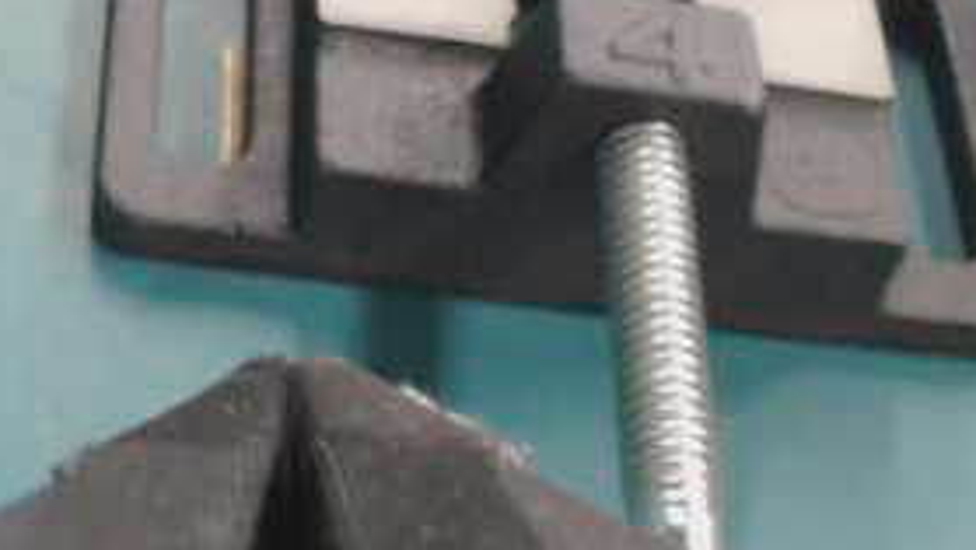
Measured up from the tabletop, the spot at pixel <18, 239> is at zero centimetres.
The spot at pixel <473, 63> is three centimetres above the tabletop.
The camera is twenty-eight centimetres above the tabletop.
